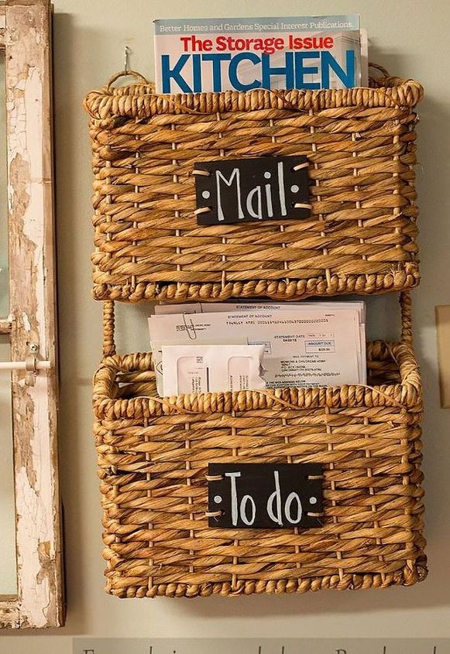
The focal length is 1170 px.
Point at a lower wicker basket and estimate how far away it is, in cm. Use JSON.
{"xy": [261, 433], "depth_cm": 116.3}
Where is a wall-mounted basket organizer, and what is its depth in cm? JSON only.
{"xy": [263, 268], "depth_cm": 116.8}
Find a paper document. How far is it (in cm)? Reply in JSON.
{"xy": [277, 308], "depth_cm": 121.6}
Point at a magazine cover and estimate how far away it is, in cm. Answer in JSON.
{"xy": [259, 54], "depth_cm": 120.1}
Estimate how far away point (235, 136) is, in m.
1.18
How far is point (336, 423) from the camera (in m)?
1.16
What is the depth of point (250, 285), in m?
1.17
